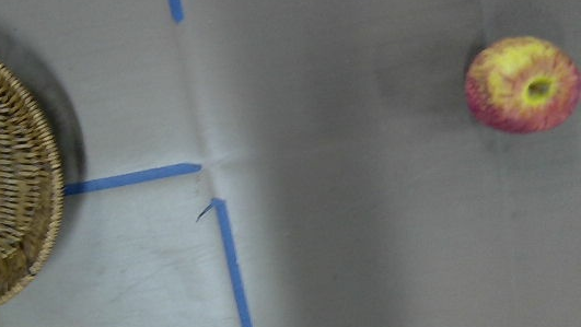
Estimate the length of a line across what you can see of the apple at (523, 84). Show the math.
Real size: about 6.7 cm
Opposite edges: (523, 37), (523, 132)
Size in pixels = 132 - 37 = 95 px
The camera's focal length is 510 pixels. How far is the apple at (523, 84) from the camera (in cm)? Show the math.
Depth = focal length * real size / size in pixels = 510 * 6.7 / 95 = 36.0 cm
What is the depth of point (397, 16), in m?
0.41
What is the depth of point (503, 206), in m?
0.43
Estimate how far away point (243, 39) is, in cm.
41.6
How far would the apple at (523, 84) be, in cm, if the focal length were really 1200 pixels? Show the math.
Depth = focal length * real size / size in pixels = 1200 * 6.7 / 95 = 84.6 cm
